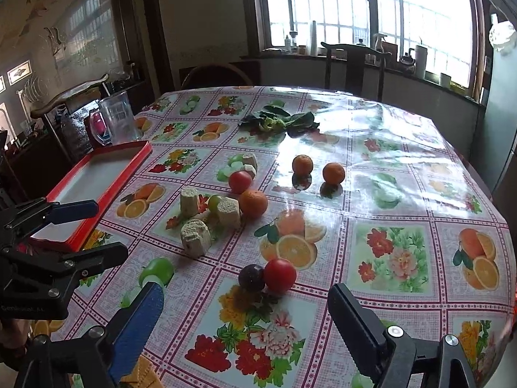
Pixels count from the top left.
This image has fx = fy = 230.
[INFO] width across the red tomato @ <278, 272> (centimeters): 3
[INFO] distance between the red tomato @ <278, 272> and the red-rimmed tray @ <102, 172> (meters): 0.46
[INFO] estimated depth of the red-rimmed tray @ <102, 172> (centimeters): 44
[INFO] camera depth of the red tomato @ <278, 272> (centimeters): 20
